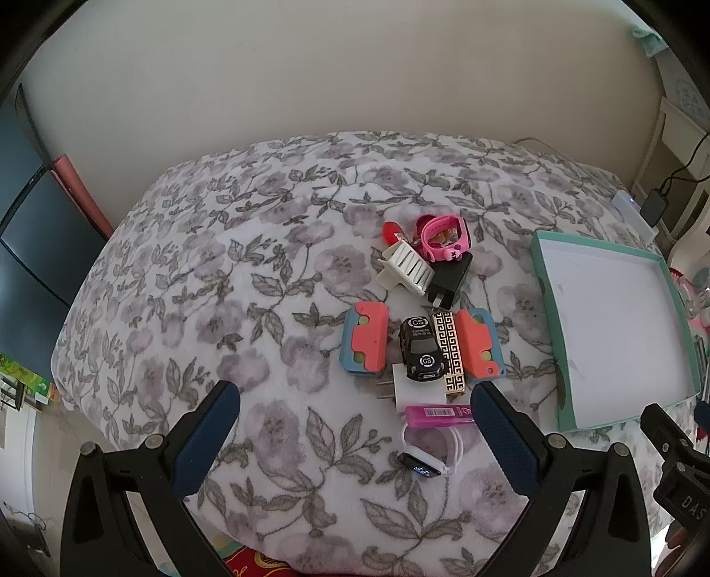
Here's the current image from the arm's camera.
Question: Within the camera frame, is the black toy car situated up or down from the pink watch?
A: down B: up
Answer: A

Question: Is the 13 millimeters finger gap too small to fit the black toy car?
A: Yes B: No
Answer: A

